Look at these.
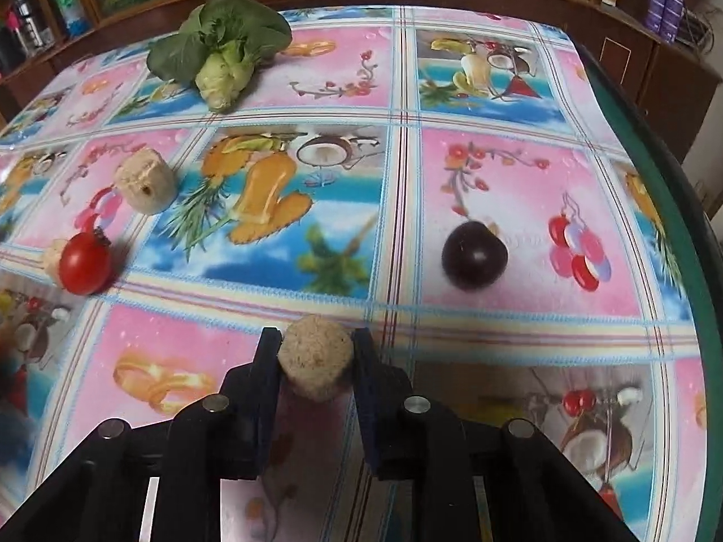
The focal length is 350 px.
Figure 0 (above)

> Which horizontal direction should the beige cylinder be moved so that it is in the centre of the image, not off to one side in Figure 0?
right
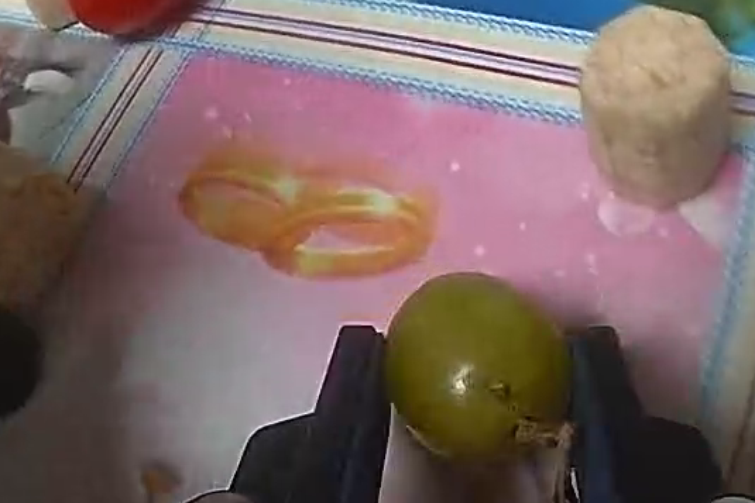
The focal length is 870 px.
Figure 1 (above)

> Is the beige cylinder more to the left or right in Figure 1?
right
